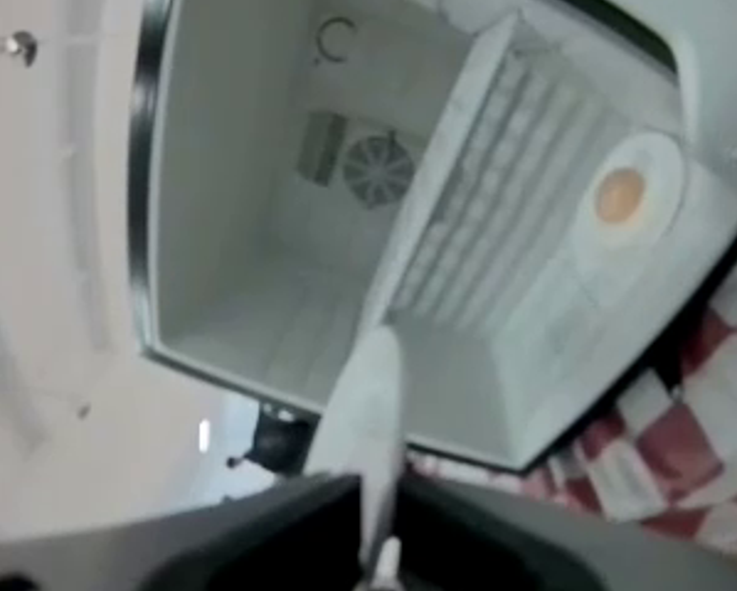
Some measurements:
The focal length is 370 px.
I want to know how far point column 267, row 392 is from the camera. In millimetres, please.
351
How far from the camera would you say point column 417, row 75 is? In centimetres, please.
36.2
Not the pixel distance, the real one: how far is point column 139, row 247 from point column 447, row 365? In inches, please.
14.4
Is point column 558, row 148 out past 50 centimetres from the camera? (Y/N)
N
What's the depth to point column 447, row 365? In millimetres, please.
464
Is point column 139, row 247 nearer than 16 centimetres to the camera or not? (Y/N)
N
